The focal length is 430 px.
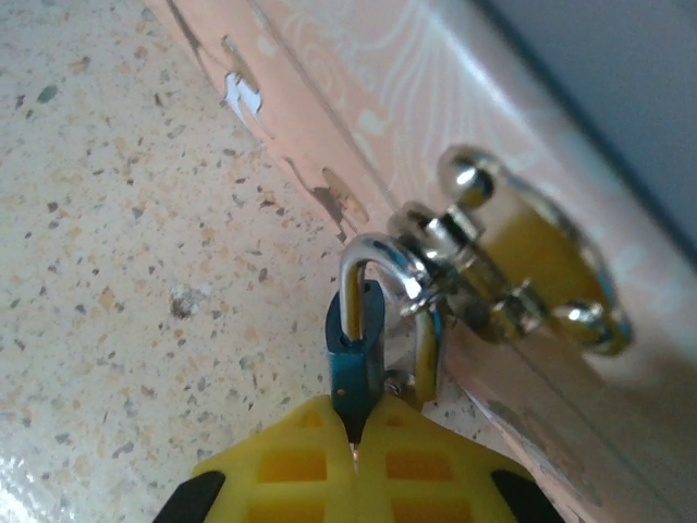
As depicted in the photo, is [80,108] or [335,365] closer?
[335,365]

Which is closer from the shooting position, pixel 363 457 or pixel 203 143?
pixel 363 457

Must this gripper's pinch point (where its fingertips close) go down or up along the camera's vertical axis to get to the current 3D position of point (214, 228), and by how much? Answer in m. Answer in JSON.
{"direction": "up", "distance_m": 0.044}

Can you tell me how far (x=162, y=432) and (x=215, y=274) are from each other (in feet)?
0.129

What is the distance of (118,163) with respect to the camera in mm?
107

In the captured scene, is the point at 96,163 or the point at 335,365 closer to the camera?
the point at 335,365

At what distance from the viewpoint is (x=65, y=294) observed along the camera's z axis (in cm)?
10.2

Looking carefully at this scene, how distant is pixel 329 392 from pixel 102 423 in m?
0.054

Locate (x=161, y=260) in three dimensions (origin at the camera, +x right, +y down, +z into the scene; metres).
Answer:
(-0.047, -0.001, 0.106)

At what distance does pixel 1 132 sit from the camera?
105 millimetres

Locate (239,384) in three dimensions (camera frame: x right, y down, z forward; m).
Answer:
(-0.027, 0.029, 0.104)

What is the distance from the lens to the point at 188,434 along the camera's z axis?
101mm

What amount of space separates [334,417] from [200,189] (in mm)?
66

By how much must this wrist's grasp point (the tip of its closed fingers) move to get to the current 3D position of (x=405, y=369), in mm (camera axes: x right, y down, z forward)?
(13, -8, 16)

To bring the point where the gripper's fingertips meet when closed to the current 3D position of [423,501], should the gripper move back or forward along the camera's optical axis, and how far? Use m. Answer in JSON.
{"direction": "back", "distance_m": 0.034}

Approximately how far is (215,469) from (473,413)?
0.070m

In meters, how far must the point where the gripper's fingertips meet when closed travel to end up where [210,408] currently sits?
0.036

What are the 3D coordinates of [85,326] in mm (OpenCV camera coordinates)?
(-63, 14, 101)

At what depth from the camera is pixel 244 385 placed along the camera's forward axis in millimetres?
104

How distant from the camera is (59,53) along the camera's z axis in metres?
0.109

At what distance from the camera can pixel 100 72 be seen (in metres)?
0.110

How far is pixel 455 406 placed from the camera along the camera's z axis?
0.111 metres

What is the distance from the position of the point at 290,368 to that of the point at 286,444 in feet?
0.111

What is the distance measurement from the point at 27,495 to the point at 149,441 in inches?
1.08

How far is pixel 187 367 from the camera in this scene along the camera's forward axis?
0.339 ft
